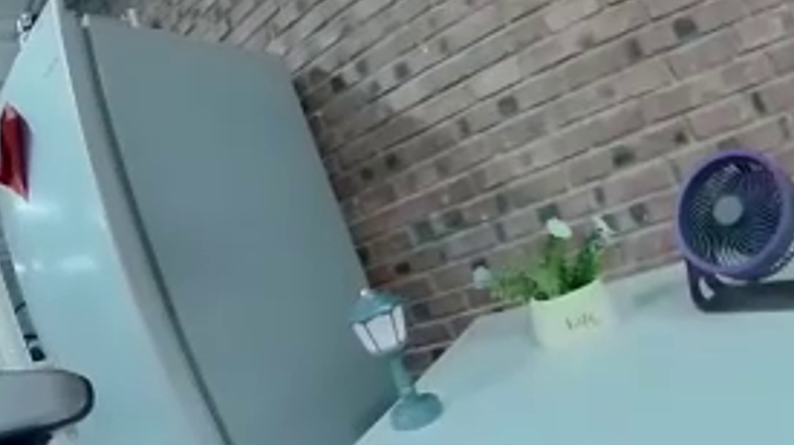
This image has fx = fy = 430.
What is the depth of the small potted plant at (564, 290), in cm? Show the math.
Real size ≈ 13.5 cm
Endpoints: (540, 253), (592, 333)
Size in the image = √((592 − 540)² + (333 − 253)²) = 95 px
Depth = focal length × real size / size in the image = 430 × 13.5 / 95 = 61.1 cm
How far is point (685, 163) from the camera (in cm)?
70.2
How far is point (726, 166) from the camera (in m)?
0.452
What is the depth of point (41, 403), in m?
0.166
